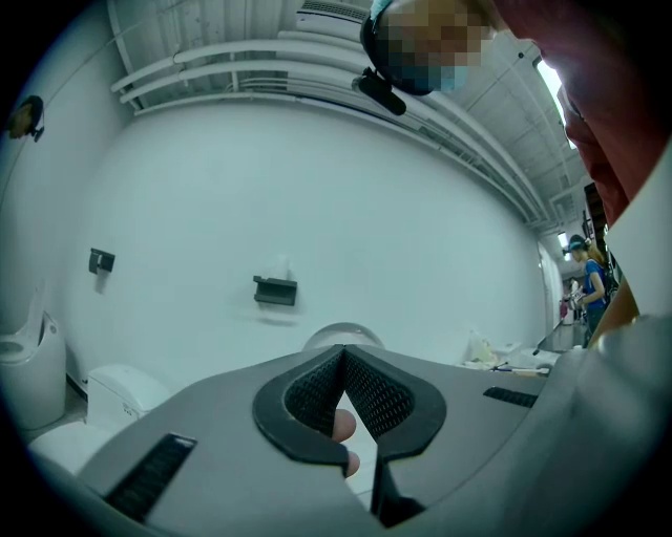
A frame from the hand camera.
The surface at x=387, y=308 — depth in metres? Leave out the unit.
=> 0.749
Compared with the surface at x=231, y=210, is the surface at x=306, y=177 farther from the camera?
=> Yes.
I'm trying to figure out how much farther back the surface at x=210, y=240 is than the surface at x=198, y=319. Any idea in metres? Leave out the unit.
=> 0.083
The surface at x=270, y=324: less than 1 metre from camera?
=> Yes.
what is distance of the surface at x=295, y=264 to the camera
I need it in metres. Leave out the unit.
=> 0.679
